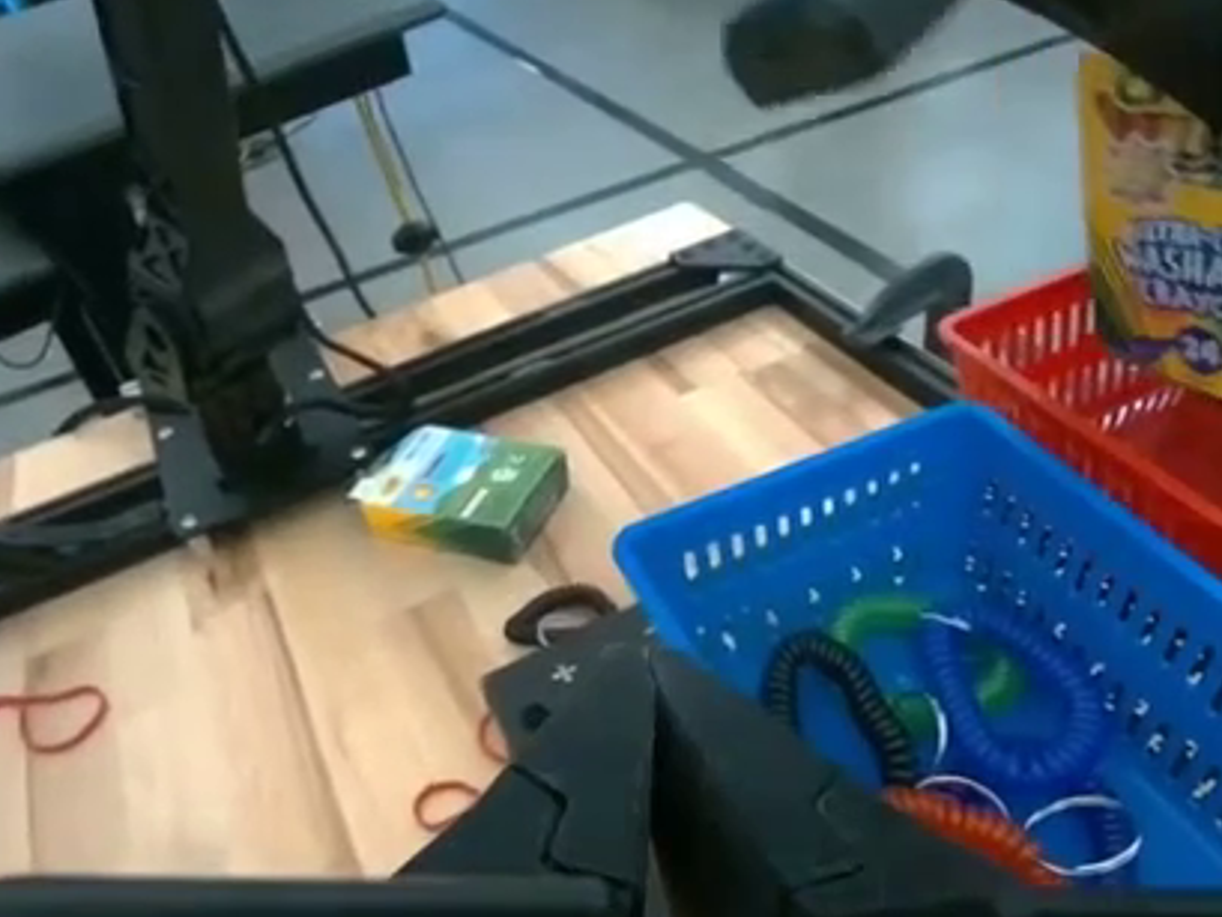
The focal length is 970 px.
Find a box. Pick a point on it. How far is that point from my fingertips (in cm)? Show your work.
Where the fingertips would meet: at (662, 684), depth ~ 10.9 cm
Box: at (461, 494), depth ~ 54.1 cm
Forward = object depth - fingertip depth = 54.1 - 10.9 = 43.2 cm
Right of the fingertips ~ -7.0 cm
Down from the fingertips ~ -3.3 cm
Total distance = sqrt(forward**2 + right**2 + down**2) = sqrt(43.2**2 + (-7.0)**2 + (-3.3)**2) = 43.9 cm
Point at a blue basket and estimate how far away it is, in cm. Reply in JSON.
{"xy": [939, 515], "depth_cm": 27.8}
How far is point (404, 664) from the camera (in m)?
0.49
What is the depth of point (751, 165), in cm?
288.0
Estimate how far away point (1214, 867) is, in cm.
21.7
